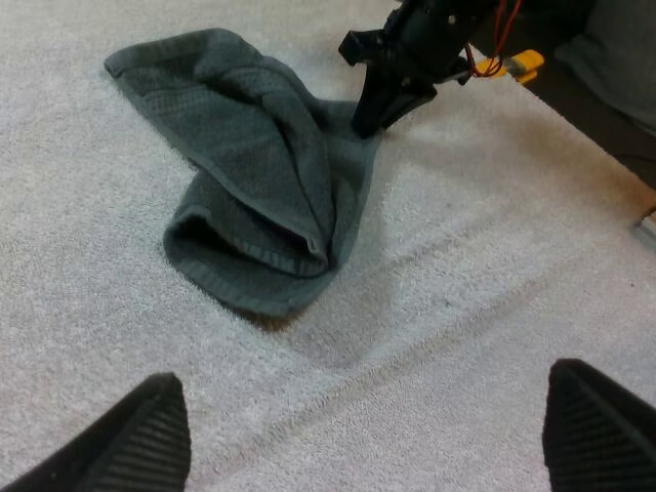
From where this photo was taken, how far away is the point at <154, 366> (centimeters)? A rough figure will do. Estimated at 37 cm.
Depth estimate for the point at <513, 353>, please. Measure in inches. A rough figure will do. It's 18 in away.
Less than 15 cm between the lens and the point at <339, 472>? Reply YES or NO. NO
